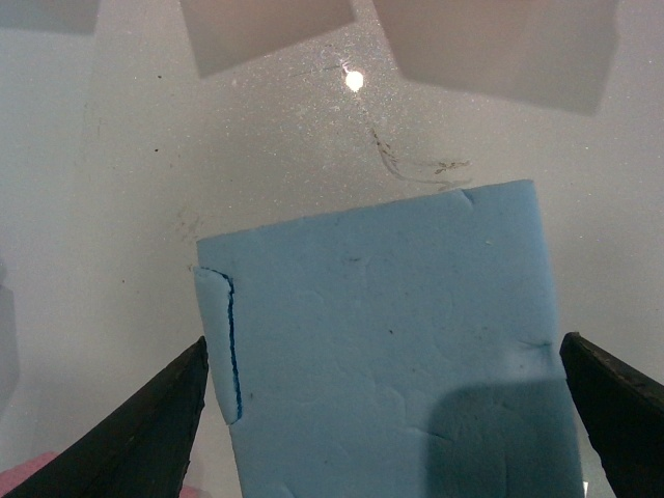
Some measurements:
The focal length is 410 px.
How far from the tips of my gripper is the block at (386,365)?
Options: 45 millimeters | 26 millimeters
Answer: 26 millimeters
